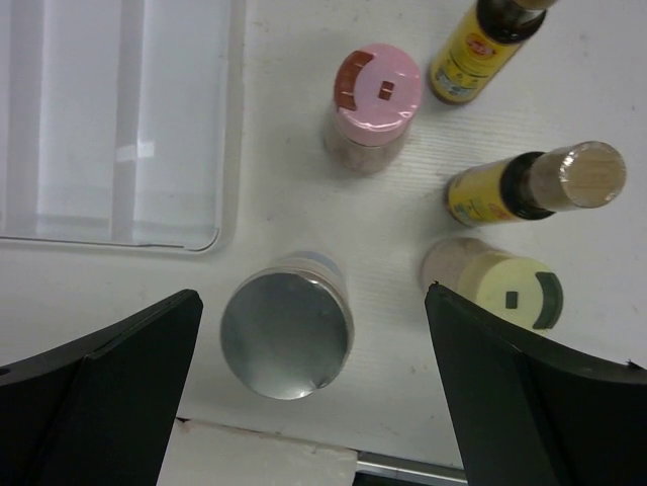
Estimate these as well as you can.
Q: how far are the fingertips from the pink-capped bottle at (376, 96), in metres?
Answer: 0.117 m in a straight line.
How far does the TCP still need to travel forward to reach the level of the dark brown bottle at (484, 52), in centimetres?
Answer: Around 14.5 cm forward.
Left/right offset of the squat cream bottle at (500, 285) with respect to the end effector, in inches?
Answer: From here, 3.9 in right.
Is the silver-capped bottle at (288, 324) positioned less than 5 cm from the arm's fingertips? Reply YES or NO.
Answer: YES.
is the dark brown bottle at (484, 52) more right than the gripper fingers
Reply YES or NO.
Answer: YES.
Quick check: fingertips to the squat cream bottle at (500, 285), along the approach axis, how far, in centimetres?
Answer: Around 3.8 cm to go.
